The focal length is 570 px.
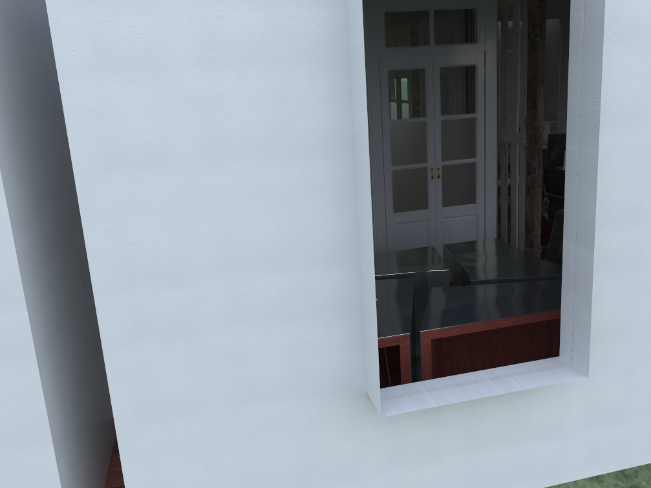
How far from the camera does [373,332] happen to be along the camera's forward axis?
230 centimetres

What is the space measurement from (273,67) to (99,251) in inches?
36.9

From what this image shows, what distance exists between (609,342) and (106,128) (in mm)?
2433

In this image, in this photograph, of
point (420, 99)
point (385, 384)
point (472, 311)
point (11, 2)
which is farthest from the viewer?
point (420, 99)

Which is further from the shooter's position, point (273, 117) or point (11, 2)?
point (11, 2)

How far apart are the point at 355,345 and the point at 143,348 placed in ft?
2.83

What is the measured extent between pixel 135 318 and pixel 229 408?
21.7 inches

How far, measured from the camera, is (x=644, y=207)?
2.62 meters

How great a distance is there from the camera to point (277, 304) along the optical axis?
234cm

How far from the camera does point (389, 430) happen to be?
2.62 meters

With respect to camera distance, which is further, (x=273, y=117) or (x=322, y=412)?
(x=322, y=412)

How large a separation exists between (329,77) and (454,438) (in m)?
1.73

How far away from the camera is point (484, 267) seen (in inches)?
159

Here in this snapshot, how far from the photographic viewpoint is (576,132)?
2.37 metres

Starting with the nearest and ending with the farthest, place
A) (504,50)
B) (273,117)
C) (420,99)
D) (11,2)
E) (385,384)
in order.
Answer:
(273,117) < (11,2) < (385,384) < (420,99) < (504,50)

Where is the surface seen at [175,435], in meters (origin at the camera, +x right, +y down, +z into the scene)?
(-0.61, 0.78, 2.39)

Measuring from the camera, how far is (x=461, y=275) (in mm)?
4153

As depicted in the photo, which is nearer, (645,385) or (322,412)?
(322,412)

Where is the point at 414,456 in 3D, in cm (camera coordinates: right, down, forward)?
(41, 97, 268)

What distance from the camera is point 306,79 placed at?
6.99ft

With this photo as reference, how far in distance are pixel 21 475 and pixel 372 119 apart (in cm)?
387

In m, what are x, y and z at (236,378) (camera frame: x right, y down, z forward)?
(-0.37, 0.55, 2.39)

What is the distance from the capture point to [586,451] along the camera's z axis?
9.54 ft
